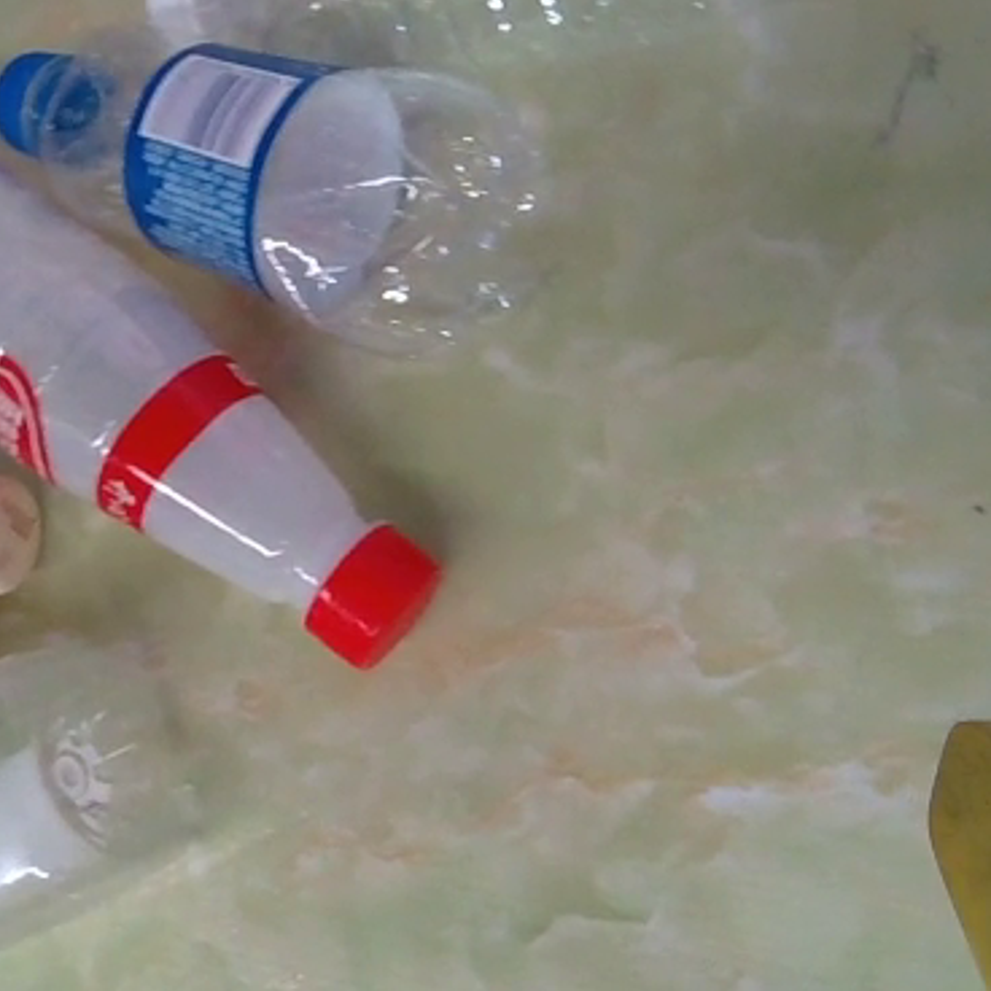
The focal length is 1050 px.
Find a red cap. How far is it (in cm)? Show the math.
Pixel: (378, 585)
Edge pixels: (331, 648), (414, 546)
Size in pixels = sqrt((414 - 331)**2 + (648 - 546)**2) = 132 px
Physical size ~ 2.9 cm
Depth = focal length * physical size / size in pixels = 1050 * 2.9 / 132 = 23.1 cm
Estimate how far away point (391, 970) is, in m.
0.237
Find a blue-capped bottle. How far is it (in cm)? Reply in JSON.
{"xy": [367, 195], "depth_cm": 22.1}
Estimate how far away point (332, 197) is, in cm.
22.3
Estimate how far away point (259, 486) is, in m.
0.237
